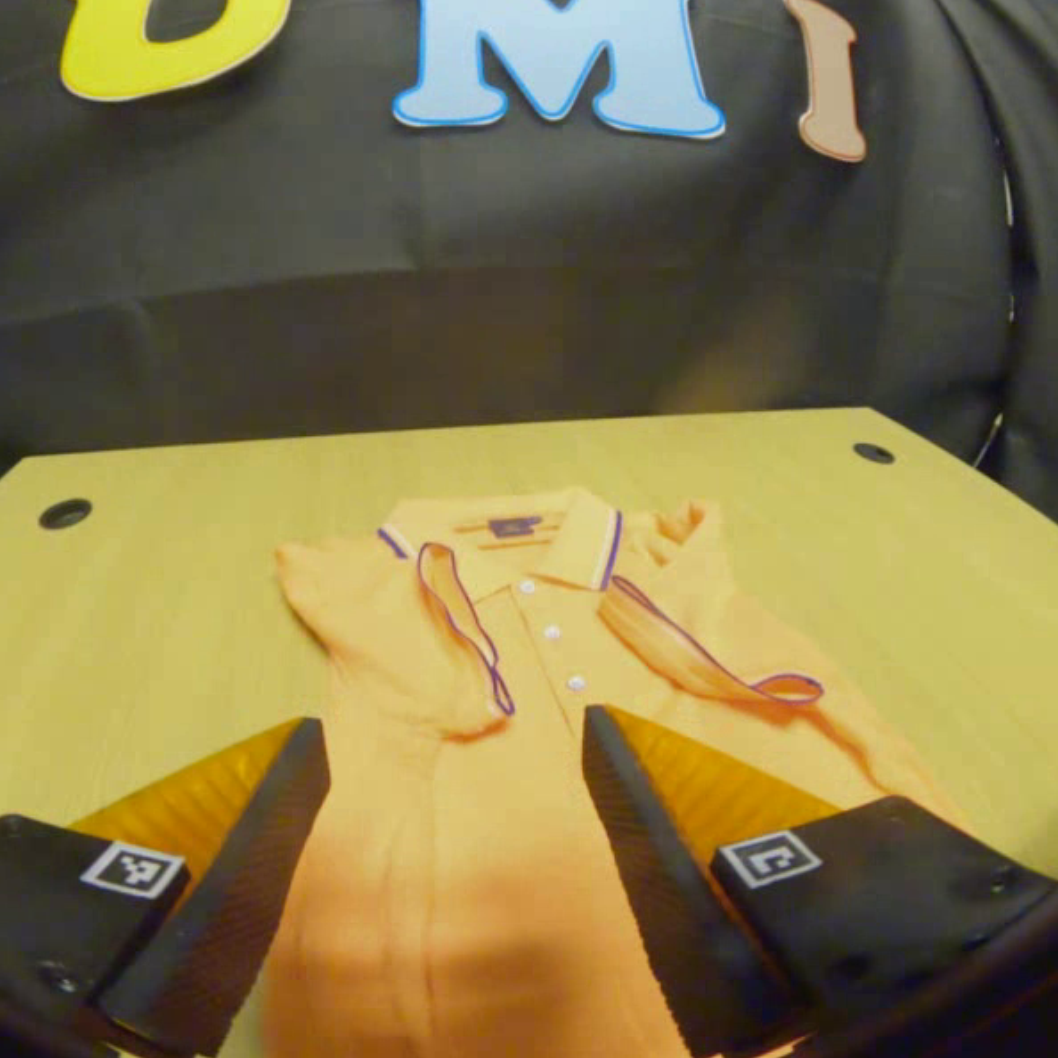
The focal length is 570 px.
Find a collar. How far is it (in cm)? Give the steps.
Position in the image: (469, 526)
Opposite edges: (394, 552), (621, 536)
Span in pixels = √((621 - 394)² + (552 - 536)²) = 228 px
Actual span ≈ 16.4 cm
Depth = focal length · actual span / span in pixels = 570 · 16.4 / 228 = 41.0 cm
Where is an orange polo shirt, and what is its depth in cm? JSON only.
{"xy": [531, 606], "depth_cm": 34.3}
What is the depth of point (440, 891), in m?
0.172
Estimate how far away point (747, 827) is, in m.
0.074
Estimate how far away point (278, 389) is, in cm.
59.8
